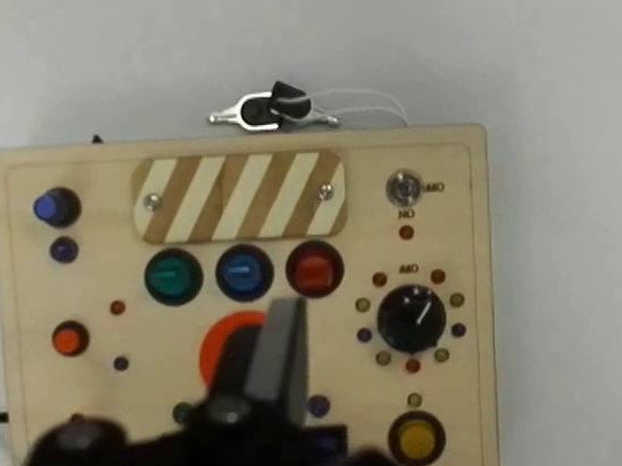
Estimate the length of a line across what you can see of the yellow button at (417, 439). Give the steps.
Physical size ≈ 2.3 cm
Endpoints: (387, 439), (445, 439)
Size in pixels = 445 − 387 = 58 px
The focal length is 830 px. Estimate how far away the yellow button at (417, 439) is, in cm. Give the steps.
Depth = focal length × physical size ÷ size in pixels = 830 × 2.3 ÷ 58 = 32.9 cm
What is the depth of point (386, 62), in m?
0.346
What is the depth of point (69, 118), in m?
0.350
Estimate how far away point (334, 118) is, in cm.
34.7
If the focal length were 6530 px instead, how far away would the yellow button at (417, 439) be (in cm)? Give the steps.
Depth = focal length × physical size ÷ size in pixels = 6530 × 2.3 ÷ 58 = 258.9 cm
